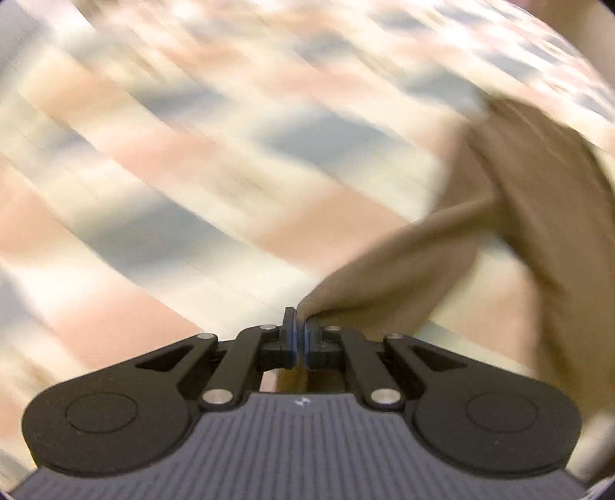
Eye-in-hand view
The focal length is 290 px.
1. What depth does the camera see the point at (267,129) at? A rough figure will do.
~377 mm
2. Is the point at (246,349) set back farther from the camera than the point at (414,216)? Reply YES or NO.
NO
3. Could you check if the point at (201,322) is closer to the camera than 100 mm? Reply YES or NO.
NO
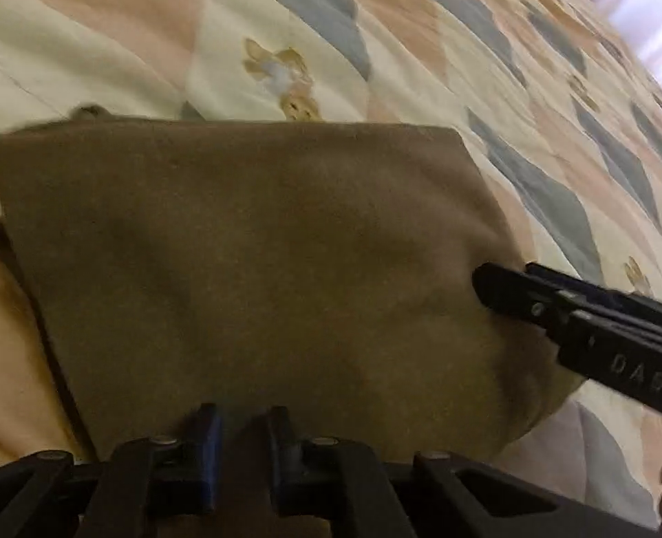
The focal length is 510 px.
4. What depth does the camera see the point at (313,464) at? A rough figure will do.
~99 mm
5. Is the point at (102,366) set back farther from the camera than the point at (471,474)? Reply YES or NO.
YES
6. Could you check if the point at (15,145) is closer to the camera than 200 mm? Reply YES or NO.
YES
